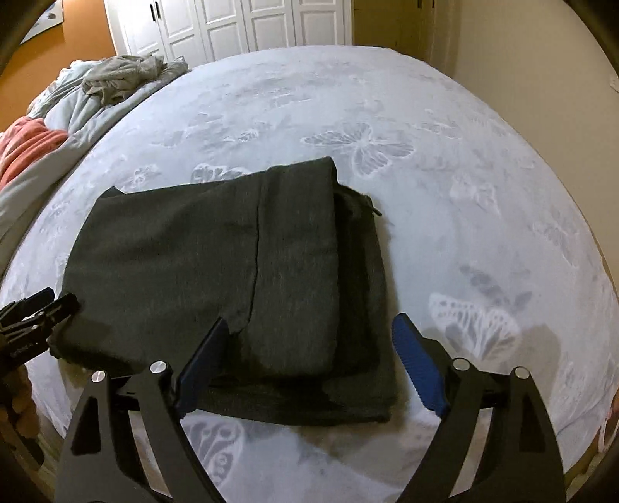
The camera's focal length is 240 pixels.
Query: For this image, determine the depth of the spot at (282, 243).
(1) 28.0 cm
(2) 13.9 cm
Result: (2)
Query: For this image, determine the depth of the spot at (288, 279).
(1) 12.7 cm
(2) 26.6 cm
Result: (1)
Query: For this image, determine the depth of the spot at (188, 270).
(1) 14.6 cm
(2) 9.1 cm
(3) 5.7 cm
(4) 3.5 cm
Result: (1)
Query: For this image, determine the depth of the spot at (121, 168).
(1) 32.1 cm
(2) 61.5 cm
Result: (1)
Query: For this image, determine the depth of the spot at (457, 273).
(1) 15.6 cm
(2) 3.6 cm
(3) 7.5 cm
(4) 1.8 cm
Result: (1)
Query: For this image, determine the depth of the spot at (177, 152).
(1) 46.4 cm
(2) 70.2 cm
(3) 20.3 cm
(4) 30.7 cm
Result: (4)
Query: Camera distance of the spot at (125, 340)?
(1) 2.9 cm
(2) 5.9 cm
(3) 11.9 cm
(4) 1.4 cm
Result: (3)
